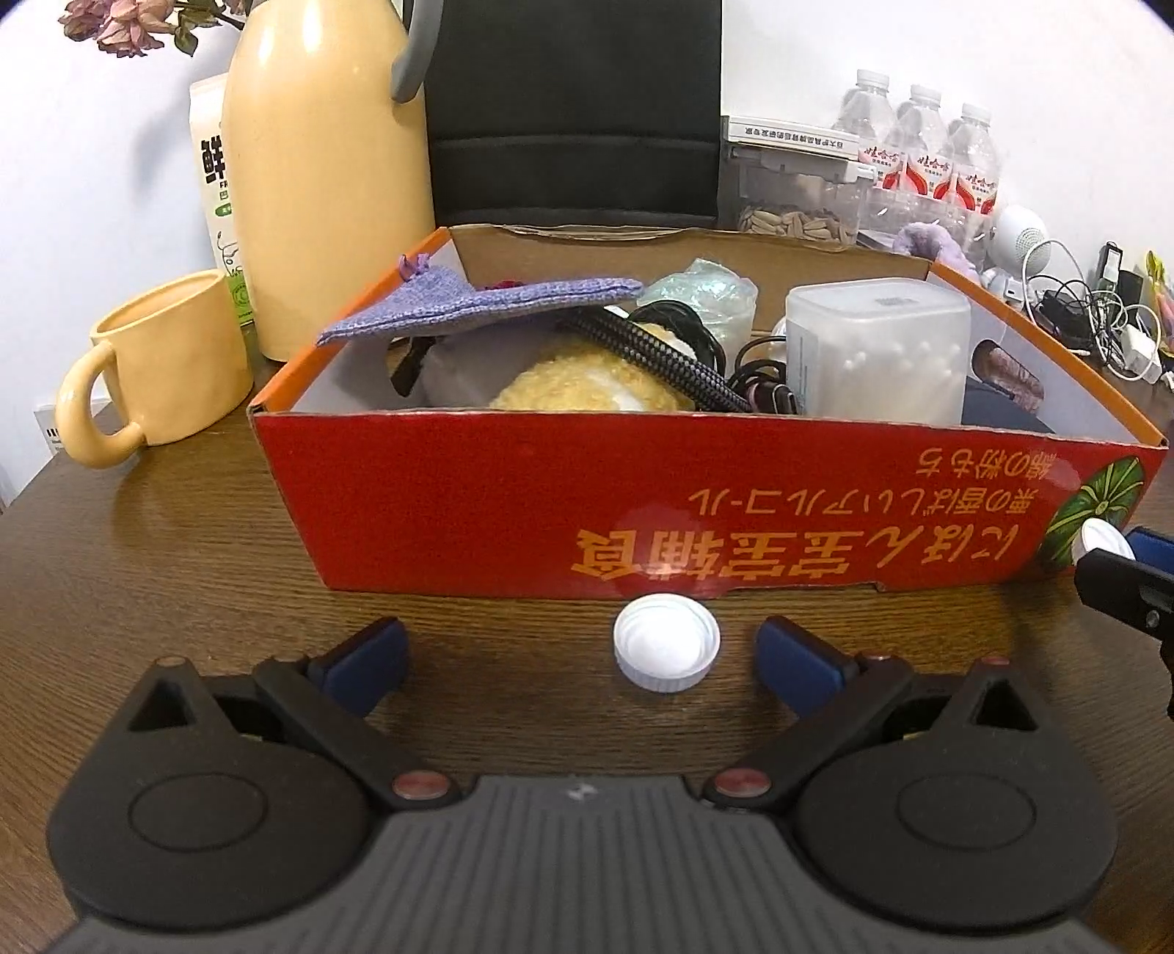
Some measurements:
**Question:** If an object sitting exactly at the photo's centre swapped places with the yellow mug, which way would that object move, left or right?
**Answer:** left

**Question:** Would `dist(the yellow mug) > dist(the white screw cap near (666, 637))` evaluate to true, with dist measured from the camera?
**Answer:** yes

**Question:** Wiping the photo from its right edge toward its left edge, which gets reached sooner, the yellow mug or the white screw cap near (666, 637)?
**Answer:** the white screw cap

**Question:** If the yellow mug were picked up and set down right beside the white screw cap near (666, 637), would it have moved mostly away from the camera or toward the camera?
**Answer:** toward the camera

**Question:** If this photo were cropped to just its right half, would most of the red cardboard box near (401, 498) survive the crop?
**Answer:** no

